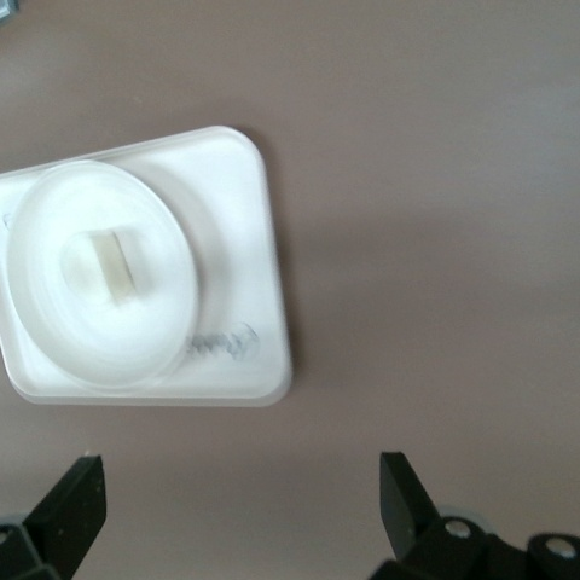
Prompt: How far ahead along the tool axis is the plate @ column 40, row 210 from the TCP? A rough figure will do. Tell me briefly.
Response: Roughly 281 millimeters ahead of the tips.

Prompt: Looking through the gripper camera, what's the vertical distance between the gripper's aim line and the plate @ column 40, row 210? A rough figure will do. Answer in a sentence.
Response: Shift 103 millimeters up to line up.

